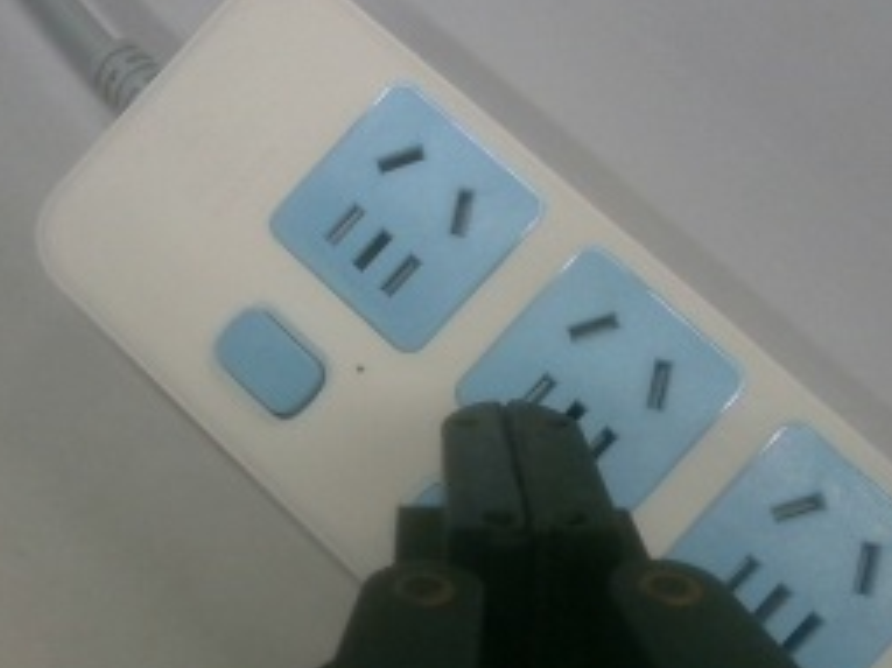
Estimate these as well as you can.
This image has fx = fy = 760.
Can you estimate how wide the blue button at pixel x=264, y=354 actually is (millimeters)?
Something like 12 mm.

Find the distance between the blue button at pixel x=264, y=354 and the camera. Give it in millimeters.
It's roughly 125 mm from the lens.

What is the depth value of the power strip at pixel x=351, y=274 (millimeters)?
Roughly 126 mm from the viewpoint.

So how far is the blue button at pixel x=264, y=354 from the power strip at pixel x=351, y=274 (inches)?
Estimated: 0.8 in.

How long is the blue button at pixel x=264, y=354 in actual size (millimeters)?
Looks like 18 mm.

